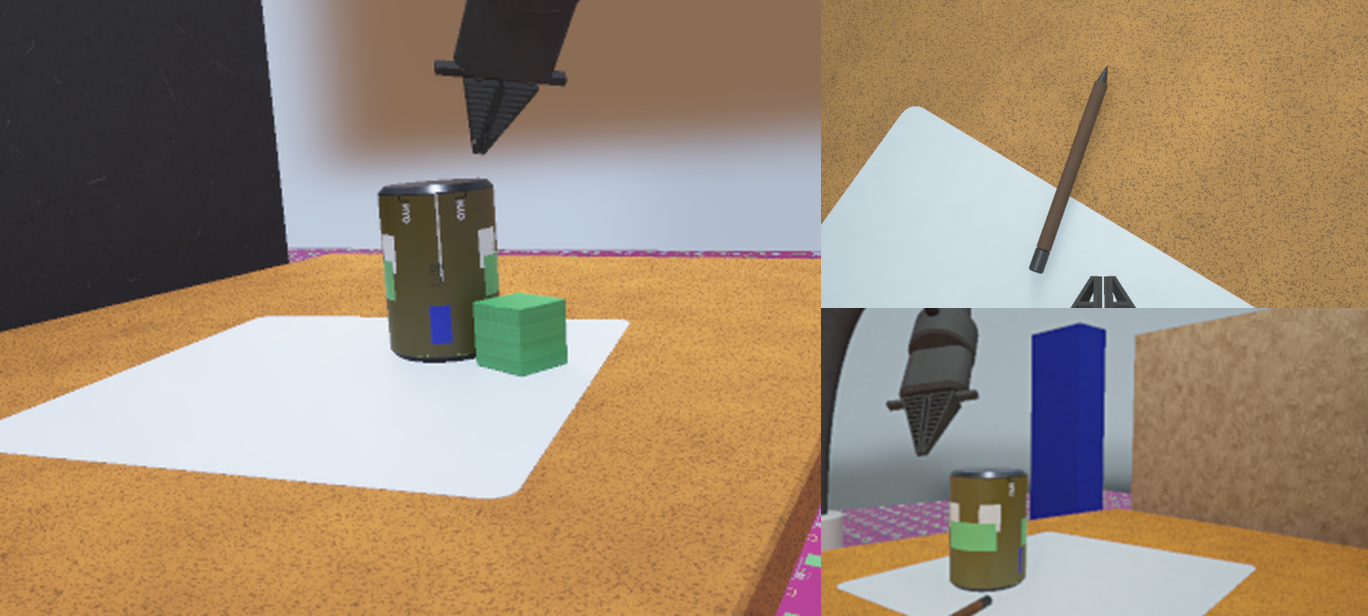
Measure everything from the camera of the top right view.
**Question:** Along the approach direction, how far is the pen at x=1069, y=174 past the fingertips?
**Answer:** 13.7 centimeters

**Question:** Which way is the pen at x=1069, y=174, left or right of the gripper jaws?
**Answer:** left

